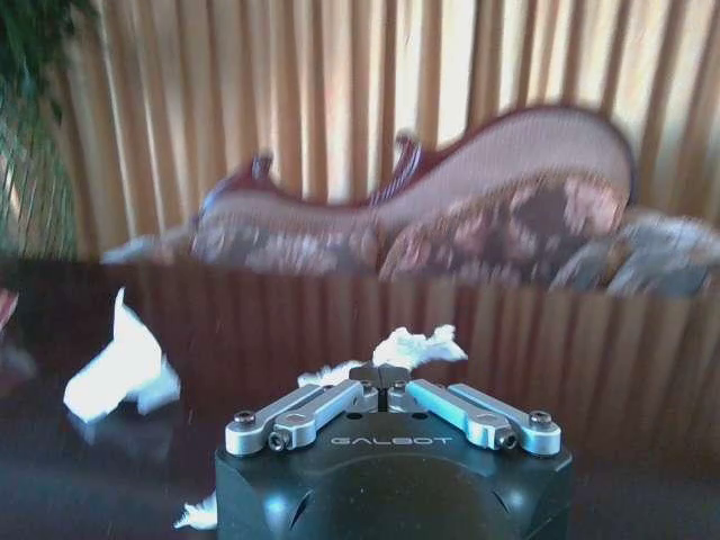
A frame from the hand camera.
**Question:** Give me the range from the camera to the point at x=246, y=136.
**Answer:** Its depth is about 2.30 m.

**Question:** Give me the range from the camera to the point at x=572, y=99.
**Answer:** Its depth is about 1.96 m.

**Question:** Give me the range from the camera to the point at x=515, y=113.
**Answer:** Its depth is about 1.54 m.

